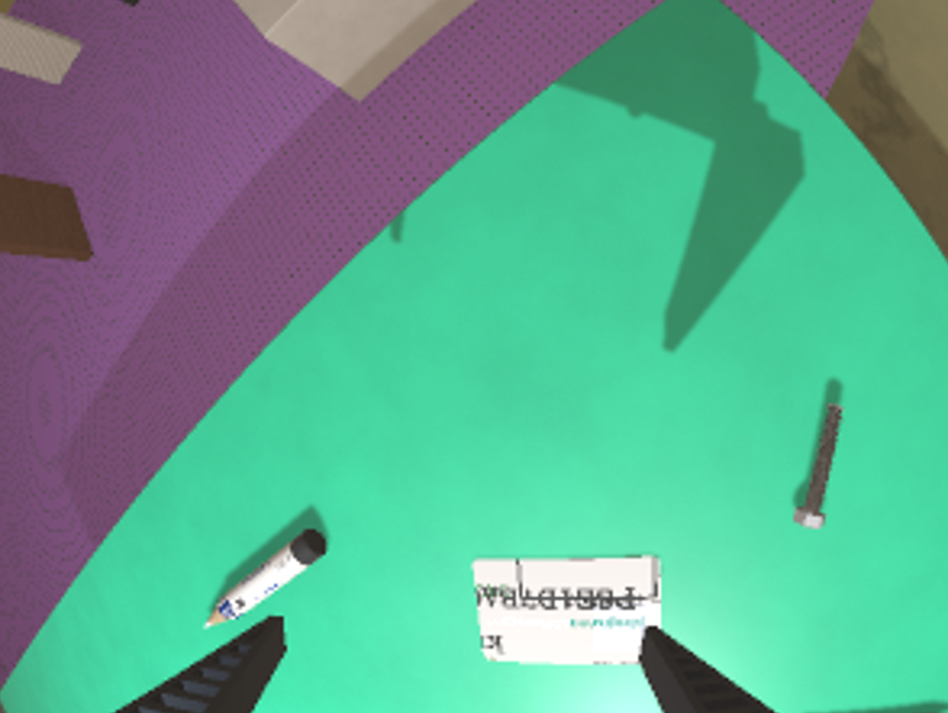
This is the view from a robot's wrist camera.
- Along the tool's pointing axis, how far past the tip is the card seen at (565, 608) in mm? Say it as you would aloud.
- ninety-one millimetres
- So if I just push forward from here, do I pass within 20 millimetres of the card seen at (565, 608)?
- no
- is the marker seen at (269, 575) left of the jaws
- yes
- How much space is there between your fingertips and the bolt seen at (820, 472) in mm? Say it as you would aloud.
- one hundred fifty-three millimetres
- Please report the distance between the fingertips and the point at (382, 466). In mm, please. Say it as you would aloud.
- one hundred thirty-four millimetres
- Q: Based on the wrist camera image, which vertical direction must the end effector shift to point directly at the point at (543, 224)?
- up
- What's the left-right separation from the fingertips to the point at (901, 330) in mm? Say it as you would aloud.
- right one hundred seventy-eight millimetres
